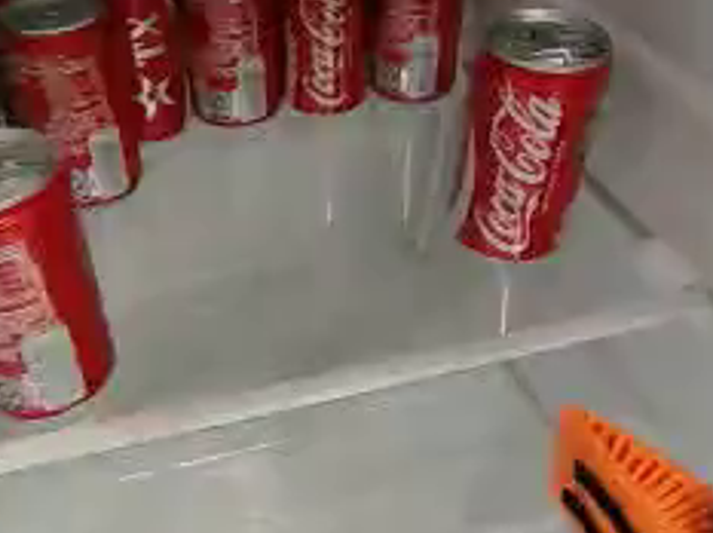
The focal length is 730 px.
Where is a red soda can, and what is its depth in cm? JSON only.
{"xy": [62, 62], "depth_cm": 35.0}
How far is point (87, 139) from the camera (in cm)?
37.9
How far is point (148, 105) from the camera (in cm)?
43.8
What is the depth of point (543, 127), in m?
0.300
